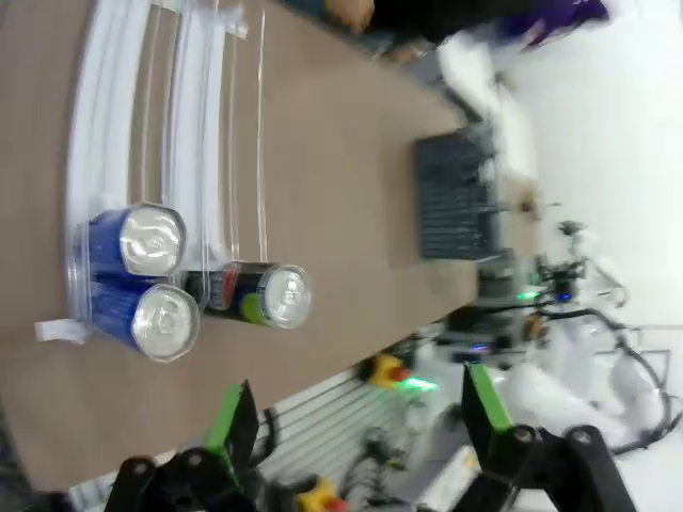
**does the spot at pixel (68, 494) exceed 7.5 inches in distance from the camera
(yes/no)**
yes

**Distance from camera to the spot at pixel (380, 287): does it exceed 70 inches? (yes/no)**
no

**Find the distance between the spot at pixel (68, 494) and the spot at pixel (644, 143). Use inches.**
156.2 inches

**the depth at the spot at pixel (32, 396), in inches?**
10.2 inches

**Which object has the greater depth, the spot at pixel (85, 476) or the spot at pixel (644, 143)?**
the spot at pixel (644, 143)

